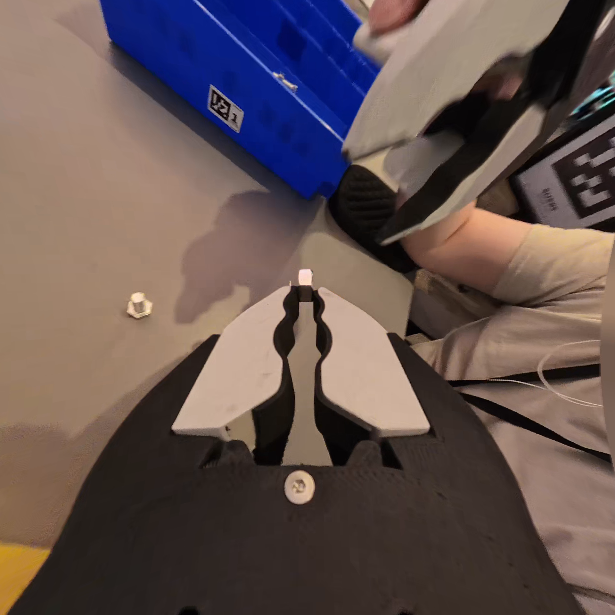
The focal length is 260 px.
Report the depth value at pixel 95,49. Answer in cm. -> 26.4 cm.
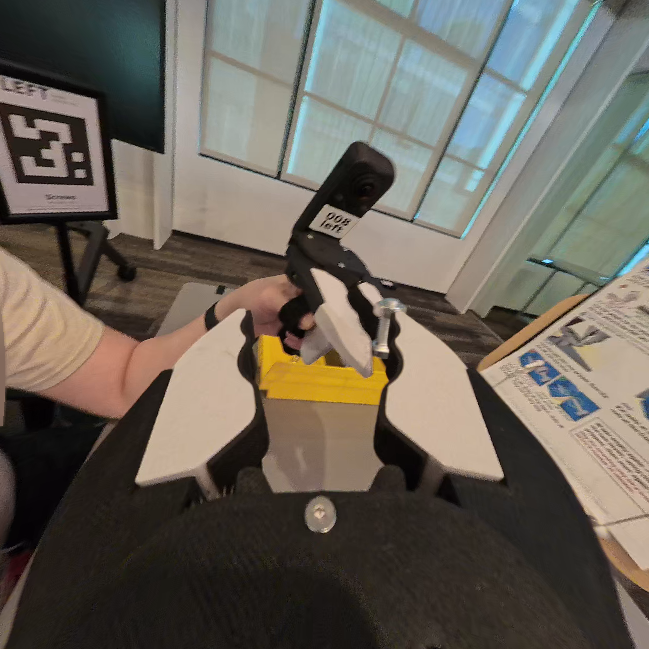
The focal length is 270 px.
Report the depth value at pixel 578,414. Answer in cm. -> 38.0 cm.
